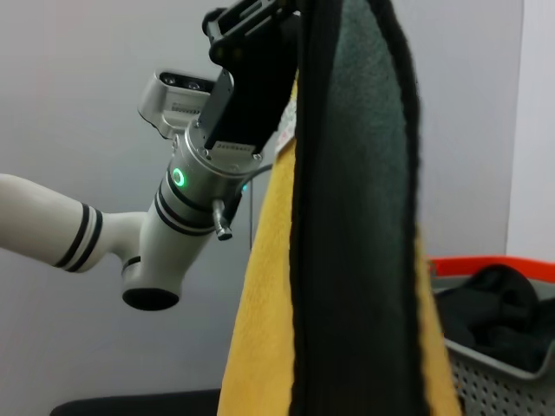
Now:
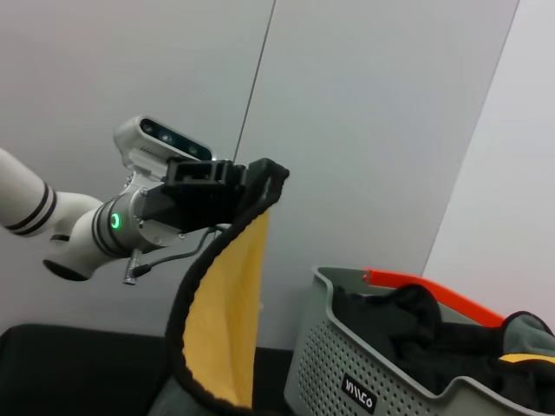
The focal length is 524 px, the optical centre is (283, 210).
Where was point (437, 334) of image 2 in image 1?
[535, 314]
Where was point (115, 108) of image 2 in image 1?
[112, 150]
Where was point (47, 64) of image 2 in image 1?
[33, 122]
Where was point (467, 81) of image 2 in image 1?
[492, 26]
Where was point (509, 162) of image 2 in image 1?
out of view
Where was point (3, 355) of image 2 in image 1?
out of view
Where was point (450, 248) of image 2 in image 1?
[529, 216]
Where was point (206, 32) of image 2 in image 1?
[187, 48]
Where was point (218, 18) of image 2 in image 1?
[195, 31]
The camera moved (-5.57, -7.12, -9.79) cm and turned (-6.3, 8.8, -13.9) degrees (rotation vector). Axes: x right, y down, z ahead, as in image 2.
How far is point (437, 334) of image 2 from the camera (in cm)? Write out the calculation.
Match in image 1: (535, 314)
Lens distortion: small
Without the rotation = (535, 314) rotated by (6.3, -8.8, 13.9) degrees = (416, 295)
Disparity in y = 295 - 334 = -39 px
Pixels from centre = 295 - 210 = 85 px
Depth = (focal length * move down - pixels from centre * move ahead) / disparity = (524 * (-7.12) - 85 * (-9.79)) / (-39) = (-3730.88 - (-832.15)) / (-39) = -2898.73 / (-39) = 74.3 cm
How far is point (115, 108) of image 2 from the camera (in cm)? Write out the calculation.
Match in image 1: (112, 150)
Lens distortion: small
Without the rotation = (112, 150) rotated by (6.3, -8.8, 13.9) degrees = (42, 32)
Disparity in y = 32 - 108 = -76 px
Pixels from centre = 32 - 210 = -178 px
Depth = (focal length * move down - pixels from centre * move ahead) / disparity = (524 * (-7.12) - (-178) * (-9.79)) / (-76) = (-3730.88 - 1742.62) / (-76) = -5473.5 / (-76) = 72.0 cm
